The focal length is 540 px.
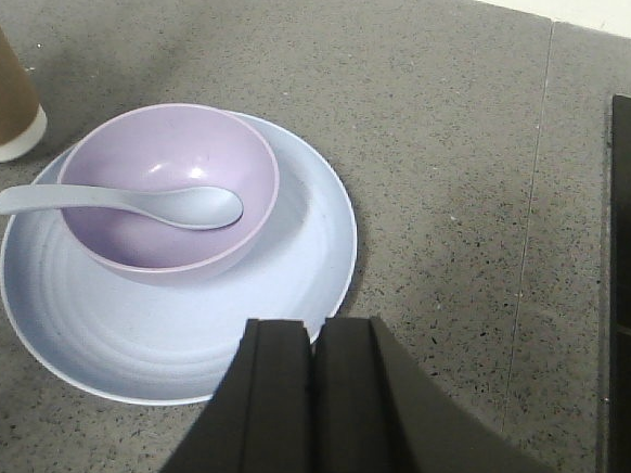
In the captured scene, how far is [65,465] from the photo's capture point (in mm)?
293

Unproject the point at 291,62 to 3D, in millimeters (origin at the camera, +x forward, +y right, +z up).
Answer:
(489, -22, 160)

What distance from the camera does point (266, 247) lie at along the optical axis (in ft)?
1.20

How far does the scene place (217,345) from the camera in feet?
1.07

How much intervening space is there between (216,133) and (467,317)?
0.21 meters

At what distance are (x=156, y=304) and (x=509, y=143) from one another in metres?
0.31

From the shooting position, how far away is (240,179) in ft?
1.24

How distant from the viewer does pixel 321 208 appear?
1.239ft

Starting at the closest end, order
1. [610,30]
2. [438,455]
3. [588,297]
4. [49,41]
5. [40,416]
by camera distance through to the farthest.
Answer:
[438,455], [40,416], [588,297], [49,41], [610,30]

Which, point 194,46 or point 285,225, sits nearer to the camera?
point 285,225

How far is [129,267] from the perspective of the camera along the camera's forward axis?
292mm

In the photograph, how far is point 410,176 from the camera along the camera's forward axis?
421 mm

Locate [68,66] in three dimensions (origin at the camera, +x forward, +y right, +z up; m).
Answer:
(0.467, -0.215, 0.148)

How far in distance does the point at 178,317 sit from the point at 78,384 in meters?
0.07

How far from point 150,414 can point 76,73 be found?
308 millimetres

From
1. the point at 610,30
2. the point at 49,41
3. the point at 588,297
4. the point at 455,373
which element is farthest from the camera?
the point at 610,30

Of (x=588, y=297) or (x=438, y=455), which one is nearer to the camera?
(x=438, y=455)

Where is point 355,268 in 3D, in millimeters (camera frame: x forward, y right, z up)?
(371, 27, -22)

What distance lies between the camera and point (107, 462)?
0.29 m

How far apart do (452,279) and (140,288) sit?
0.679 feet

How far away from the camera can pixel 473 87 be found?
1.593ft

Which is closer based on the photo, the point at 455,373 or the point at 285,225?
the point at 455,373

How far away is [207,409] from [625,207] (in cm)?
41.2
